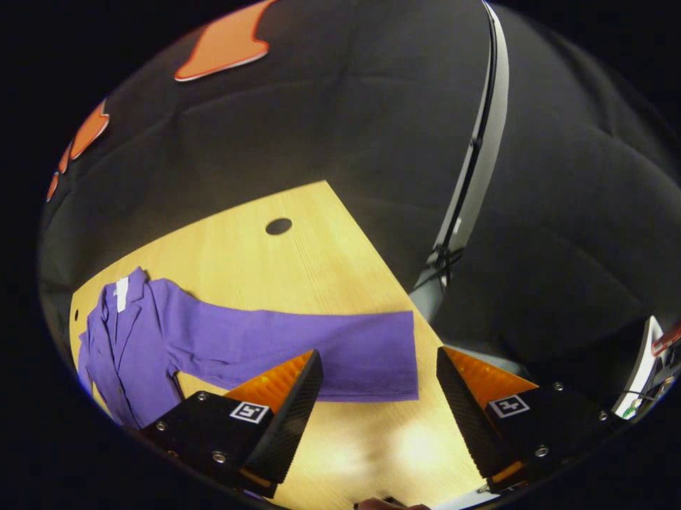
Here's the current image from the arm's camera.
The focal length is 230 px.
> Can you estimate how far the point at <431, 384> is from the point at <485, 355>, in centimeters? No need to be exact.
95 cm.
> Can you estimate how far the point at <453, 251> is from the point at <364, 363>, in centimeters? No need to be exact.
70 cm.
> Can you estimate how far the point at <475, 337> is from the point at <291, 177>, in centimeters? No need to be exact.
101 cm.
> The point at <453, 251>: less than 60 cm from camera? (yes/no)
No.
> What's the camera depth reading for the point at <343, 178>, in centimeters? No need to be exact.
54 cm.
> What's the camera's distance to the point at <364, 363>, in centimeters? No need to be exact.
23 cm.
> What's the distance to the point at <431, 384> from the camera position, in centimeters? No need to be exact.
21 cm.
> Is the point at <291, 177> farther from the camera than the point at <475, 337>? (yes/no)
No.
